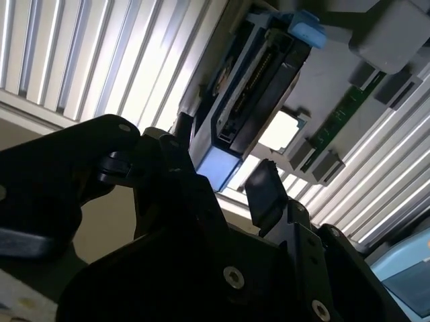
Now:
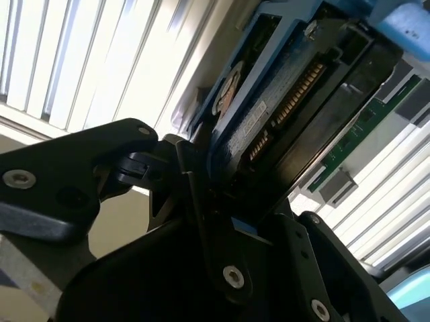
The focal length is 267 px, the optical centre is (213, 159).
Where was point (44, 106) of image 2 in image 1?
[58, 101]
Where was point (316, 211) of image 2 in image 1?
[307, 188]
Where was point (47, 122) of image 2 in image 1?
[61, 114]
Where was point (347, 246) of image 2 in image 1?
[337, 221]
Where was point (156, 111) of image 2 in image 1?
[160, 103]
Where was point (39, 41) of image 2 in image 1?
[53, 44]
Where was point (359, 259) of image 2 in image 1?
[349, 233]
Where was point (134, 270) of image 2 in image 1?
on the gripper
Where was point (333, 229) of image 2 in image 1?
[324, 205]
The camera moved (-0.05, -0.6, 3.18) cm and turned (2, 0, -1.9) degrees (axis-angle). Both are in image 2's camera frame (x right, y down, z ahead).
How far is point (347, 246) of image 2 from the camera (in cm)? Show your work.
In image 1: (337, 221)
Lens distortion: small
With the camera's turn undone = (337, 221) rotated by (-2, 0, 1.9) degrees = (336, 235)
Shift in x = 336 − 347 = -11 px
Pixels from centre = 336 − 213 = 123 px
Depth = (focal length × move right − pixels from centre × move ahead) ÷ shift = (267 × (-0.05) − 123 × 3.18) ÷ (-11) = (-13.35 − 391.14) ÷ (-11) = -404.49 ÷ (-11) = 36.8 cm
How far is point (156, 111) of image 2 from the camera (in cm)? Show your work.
In image 1: (160, 103)
Lens distortion: small
With the camera's turn undone = (160, 103) rotated by (-2, 0, 1.9) degrees = (162, 111)
Shift in x = 162 − 156 = 6 px, too small to triangulate
Estimated depth ≈ 25.9 cm
